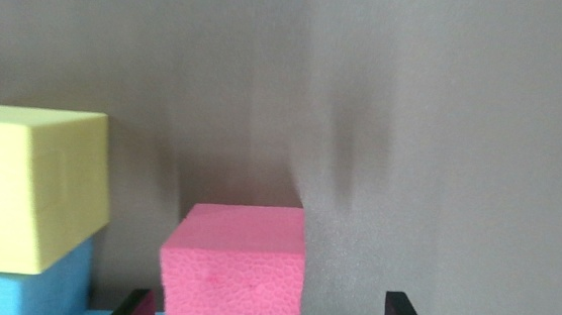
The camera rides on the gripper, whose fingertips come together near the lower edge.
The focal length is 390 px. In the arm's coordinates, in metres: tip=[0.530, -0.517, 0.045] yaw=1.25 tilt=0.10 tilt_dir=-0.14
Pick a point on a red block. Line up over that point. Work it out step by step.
Red block: at (232, 288)
Where the gripper would land: (269, 313)
Offset right in the picture ≈ -0.012 m
Offset up in the picture ≈ 0.020 m
Picture right, in the arm's axes = (cos(yaw), sin(yaw)) = (cos(1.25), sin(1.25)) = (0.315, 0.949)
Picture up, in the arm's axes = (-sin(yaw), cos(yaw)) = (-0.949, 0.315)
Move = offset right × picture right + offset up × picture up = -0.012 × (0.315, 0.949) + 0.020 × (-0.949, 0.315) = (-0.023, -0.005) m
Target = tip + move = (0.530, -0.517) + (-0.023, -0.005) = (0.507, -0.522) m
Distance to move = √((-0.023)² + (-0.005)²) = 0.024 m
Lined up already (within 0.02 m)? 0.024 ≥ 0.02, so no
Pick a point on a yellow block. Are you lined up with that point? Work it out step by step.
Yellow block: at (33, 188)
Where the gripper would land: (269, 313)
Offset right in the picture ≈ -0.088 m
Offset up in the picture ≈ 0.057 m
Picture right, in the arm's axes = (cos(yaw), sin(yaw)) = (cos(1.25), sin(1.25)) = (0.315, 0.949)
Picture up, in the arm's axes = (-sin(yaw), cos(yaw)) = (-0.949, 0.315)
Move = offset right × picture right + offset up × picture up = -0.088 × (0.315, 0.949) + 0.057 × (-0.949, 0.315) = (-0.082, -0.066) m
Target = tip + move = (0.530, -0.517) + (-0.082, -0.066) = (0.448, -0.583) m
Distance to move = √((-0.082)² + (-0.066)²) = 0.105 m
Lined up (within 0.02 m)? 0.105 ≥ 0.02, so no
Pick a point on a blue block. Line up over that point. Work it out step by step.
Blue block: at (23, 302)
Where the gripper would land: (269, 313)
Offset right in the picture ≈ -0.100 m
Offset up in the picture ≈ 0.009 m
Picture right, in the arm's axes = (cos(yaw), sin(yaw)) = (cos(1.25), sin(1.25)) = (0.315, 0.949)
Picture up, in the arm's axes = (-sin(yaw), cos(yaw)) = (-0.949, 0.315)
Move = offset right × picture right + offset up × picture up = -0.100 × (0.315, 0.949) + 0.009 × (-0.949, 0.315) = (-0.040, -0.092) m
Target = tip + move = (0.530, -0.517) + (-0.040, -0.092) = (0.490, -0.609) m
Distance to move = √((-0.040)² + (-0.092)²) = 0.100 m
Lined up already (within 0.02 m)? 0.100 ≥ 0.02, so no
